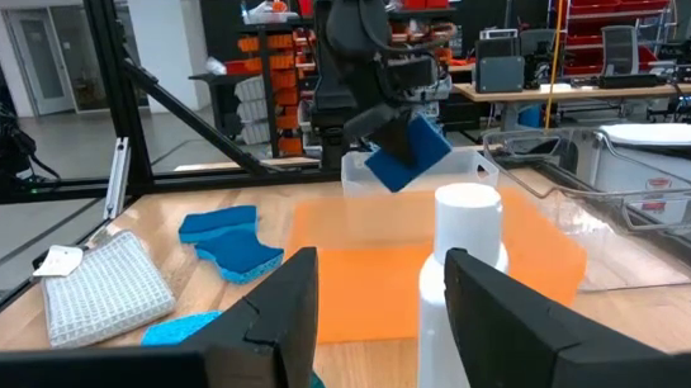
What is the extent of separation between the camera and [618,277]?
16.04 inches

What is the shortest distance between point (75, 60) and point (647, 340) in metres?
5.267

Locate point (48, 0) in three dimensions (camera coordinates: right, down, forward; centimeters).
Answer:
(-295.1, -192.2, 408.6)

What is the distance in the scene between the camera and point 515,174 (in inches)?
28.82

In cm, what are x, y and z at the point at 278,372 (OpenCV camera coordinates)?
(-1.0, 2.7, 6.2)

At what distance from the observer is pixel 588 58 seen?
321.0 centimetres

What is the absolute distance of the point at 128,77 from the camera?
681 mm

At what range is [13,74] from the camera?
4177mm

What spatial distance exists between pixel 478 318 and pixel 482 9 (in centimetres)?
409.8

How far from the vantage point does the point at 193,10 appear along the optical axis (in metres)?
4.330

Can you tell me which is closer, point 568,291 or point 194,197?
point 568,291

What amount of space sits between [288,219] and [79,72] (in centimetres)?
482.8

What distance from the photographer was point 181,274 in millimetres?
472

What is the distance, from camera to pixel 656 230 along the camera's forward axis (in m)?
0.403

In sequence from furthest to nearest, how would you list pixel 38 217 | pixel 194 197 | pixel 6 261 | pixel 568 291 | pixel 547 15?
pixel 547 15
pixel 38 217
pixel 6 261
pixel 194 197
pixel 568 291

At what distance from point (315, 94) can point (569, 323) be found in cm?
65.8

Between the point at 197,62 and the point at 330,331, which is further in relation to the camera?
the point at 197,62

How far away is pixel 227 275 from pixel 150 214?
10.56 inches

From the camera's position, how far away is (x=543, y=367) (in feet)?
0.205

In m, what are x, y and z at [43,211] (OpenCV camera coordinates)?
(-2.187, 0.124, 2.982)

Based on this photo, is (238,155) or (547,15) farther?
(547,15)

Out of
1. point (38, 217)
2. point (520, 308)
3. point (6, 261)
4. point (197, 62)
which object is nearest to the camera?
point (520, 308)

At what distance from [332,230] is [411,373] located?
215 mm
